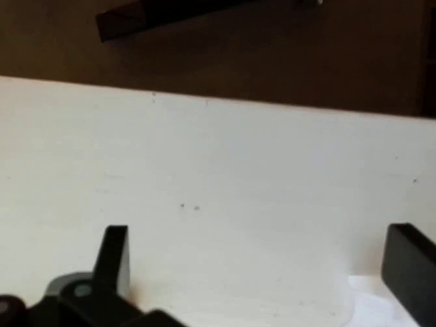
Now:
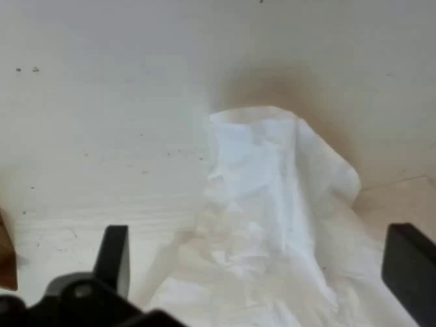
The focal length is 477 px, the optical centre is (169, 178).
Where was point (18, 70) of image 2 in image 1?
[182, 205]
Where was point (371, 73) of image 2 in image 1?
out of view
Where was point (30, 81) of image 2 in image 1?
[190, 217]
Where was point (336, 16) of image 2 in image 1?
out of view
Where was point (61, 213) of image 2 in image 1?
out of view
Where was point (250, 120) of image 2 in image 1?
hidden
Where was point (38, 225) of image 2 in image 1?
out of view
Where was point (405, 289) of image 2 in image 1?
on the gripper
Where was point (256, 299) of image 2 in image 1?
out of view
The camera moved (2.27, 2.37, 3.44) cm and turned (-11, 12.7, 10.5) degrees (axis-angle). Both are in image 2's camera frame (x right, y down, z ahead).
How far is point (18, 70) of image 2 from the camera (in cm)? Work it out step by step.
Match in image 1: (182, 205)
Lens distortion: small
Without the rotation = (182, 205) rotated by (11, -12.7, -10.5) degrees = (71, 120)
Shift in x = 71 - 18 = 53 px
Pixels from centre = 71 - 169 = -98 px
Depth = (focal length × move right - pixels from centre × move ahead) / shift = (477 × 2.27 - (-98) × 3.44) / 53 = (1082.79 - (-337.12)) / 53 = 1419.91 / 53 = 26.8 cm
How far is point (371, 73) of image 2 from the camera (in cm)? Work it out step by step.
Match in image 1: out of view, so can't triangulate
Depth ≈ 28.8 cm
